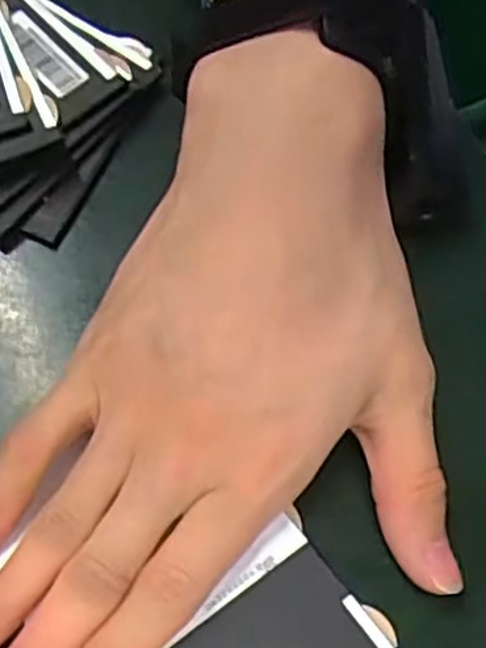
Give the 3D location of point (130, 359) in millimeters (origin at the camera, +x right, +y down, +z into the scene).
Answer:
(-33, 11, 230)

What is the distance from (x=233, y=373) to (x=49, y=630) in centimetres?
8.7

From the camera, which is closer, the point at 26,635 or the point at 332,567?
the point at 26,635

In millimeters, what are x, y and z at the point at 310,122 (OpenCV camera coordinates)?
(18, -52, 224)

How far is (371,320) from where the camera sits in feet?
0.76

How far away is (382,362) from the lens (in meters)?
0.23

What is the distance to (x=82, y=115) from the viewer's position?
0.965 ft

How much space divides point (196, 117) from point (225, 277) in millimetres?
49

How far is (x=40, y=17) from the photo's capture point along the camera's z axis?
30.8 cm

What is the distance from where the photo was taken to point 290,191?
22.4 centimetres

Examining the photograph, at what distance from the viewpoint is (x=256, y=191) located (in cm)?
22.4

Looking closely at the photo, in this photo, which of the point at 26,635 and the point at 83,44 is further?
the point at 83,44

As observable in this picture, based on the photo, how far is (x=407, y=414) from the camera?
23.3 centimetres

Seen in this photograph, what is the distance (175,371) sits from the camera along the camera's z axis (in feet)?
0.73

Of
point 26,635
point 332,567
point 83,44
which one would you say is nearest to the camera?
point 26,635

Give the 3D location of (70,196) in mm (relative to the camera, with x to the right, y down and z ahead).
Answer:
(-61, -44, 288)

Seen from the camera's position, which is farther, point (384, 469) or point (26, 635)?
point (384, 469)

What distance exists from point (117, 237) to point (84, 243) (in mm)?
12

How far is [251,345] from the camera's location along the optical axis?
22.1 centimetres

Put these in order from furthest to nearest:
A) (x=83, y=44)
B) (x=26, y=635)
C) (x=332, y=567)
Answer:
1. (x=83, y=44)
2. (x=332, y=567)
3. (x=26, y=635)

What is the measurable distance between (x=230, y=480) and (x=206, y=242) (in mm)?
67

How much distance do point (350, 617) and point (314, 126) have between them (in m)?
0.14
